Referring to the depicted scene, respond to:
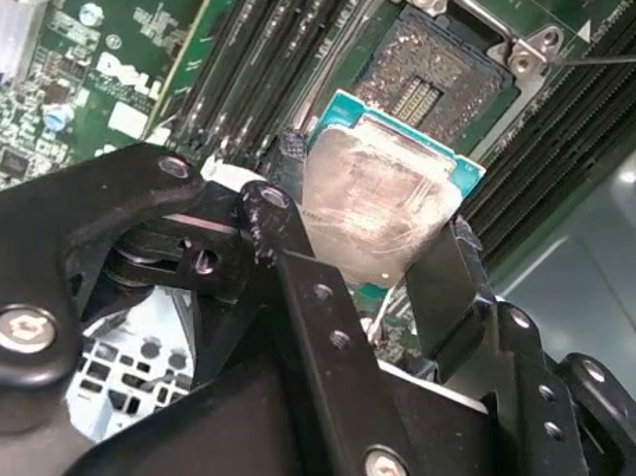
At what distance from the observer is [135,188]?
0.093 meters

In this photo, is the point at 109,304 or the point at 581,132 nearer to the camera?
the point at 109,304

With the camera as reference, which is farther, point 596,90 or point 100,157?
point 596,90

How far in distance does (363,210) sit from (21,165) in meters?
0.171

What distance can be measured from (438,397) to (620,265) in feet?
0.512

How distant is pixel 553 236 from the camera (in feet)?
0.819

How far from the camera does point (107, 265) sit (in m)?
0.098

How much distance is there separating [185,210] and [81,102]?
14.6cm

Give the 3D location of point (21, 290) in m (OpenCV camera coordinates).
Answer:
(-0.035, 0.006, 0.065)

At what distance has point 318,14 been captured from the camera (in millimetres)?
199

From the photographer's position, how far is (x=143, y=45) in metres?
0.209

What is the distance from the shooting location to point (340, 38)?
0.204 meters

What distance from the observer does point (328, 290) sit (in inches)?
3.47

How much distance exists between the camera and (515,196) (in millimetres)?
241

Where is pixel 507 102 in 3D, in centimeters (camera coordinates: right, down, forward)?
(7.5, -5.4, 21.7)

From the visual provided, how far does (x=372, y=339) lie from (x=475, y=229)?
0.256 ft

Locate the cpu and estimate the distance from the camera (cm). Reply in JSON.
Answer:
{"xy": [378, 201], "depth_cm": 14.4}
